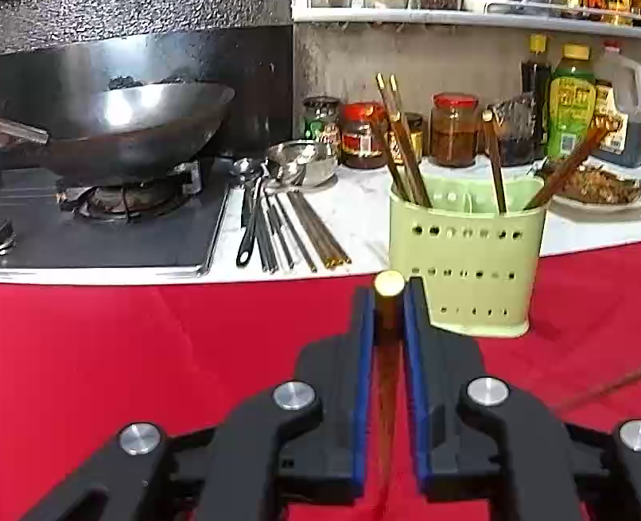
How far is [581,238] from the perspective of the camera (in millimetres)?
602

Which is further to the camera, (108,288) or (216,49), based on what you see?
(216,49)

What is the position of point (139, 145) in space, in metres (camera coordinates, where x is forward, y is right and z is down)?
(0.567, -0.227, -0.134)

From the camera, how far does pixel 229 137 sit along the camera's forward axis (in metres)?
0.897

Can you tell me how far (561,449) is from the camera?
66 mm

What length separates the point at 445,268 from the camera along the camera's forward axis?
1.377 feet

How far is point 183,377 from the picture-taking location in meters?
0.408

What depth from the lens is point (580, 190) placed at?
679 mm

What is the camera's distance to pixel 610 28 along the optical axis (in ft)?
2.298

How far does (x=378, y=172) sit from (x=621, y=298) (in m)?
0.496

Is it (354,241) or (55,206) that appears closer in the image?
(354,241)

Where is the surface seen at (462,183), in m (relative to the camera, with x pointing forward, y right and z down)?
(0.461, 0.139, -0.074)

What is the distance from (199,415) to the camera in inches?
14.53

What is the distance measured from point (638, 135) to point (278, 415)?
40.04 inches

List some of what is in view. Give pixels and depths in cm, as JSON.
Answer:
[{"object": "chopstick", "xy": [387, 289], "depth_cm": 11.5}, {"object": "red tablecloth", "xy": [82, 377], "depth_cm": 40.0}]

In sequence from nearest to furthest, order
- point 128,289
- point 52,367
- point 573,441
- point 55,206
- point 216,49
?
1. point 573,441
2. point 52,367
3. point 128,289
4. point 55,206
5. point 216,49

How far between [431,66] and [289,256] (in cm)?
51.3

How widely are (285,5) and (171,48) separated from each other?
22.5cm
